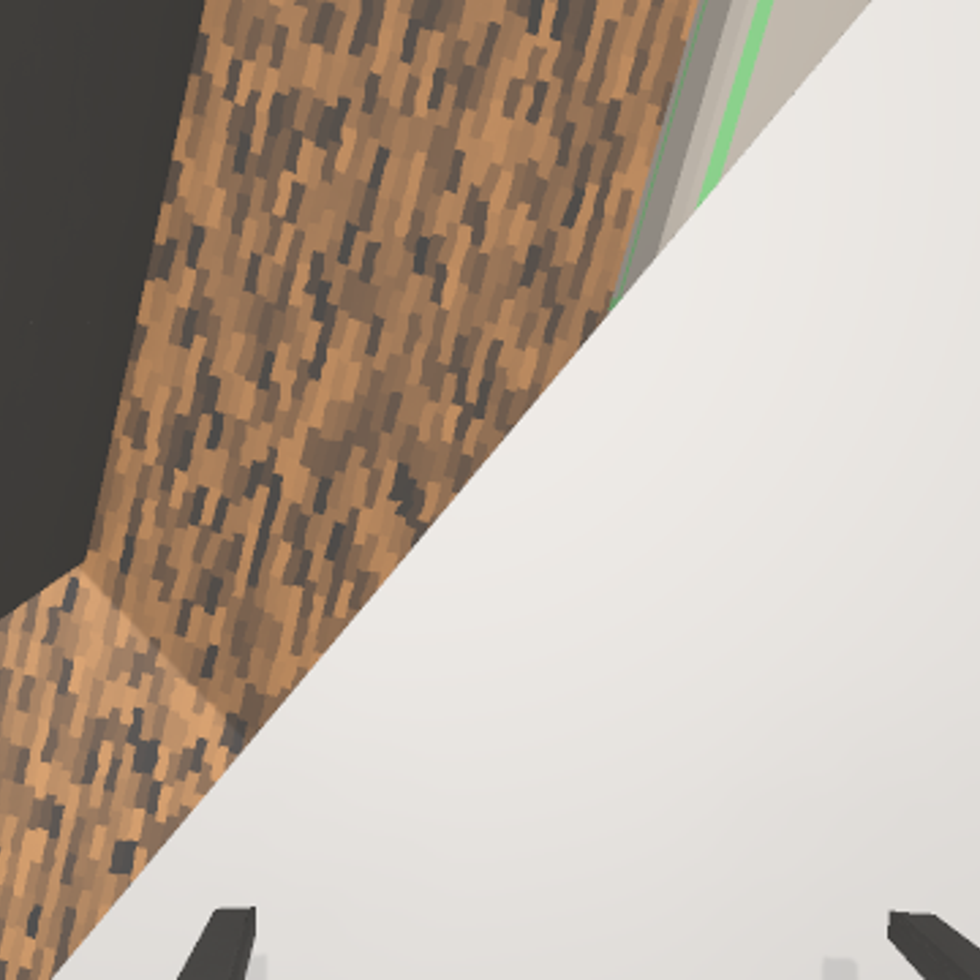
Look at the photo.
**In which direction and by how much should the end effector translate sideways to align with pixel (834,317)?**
4.4cm to the right

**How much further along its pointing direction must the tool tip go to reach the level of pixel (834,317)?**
1.7cm

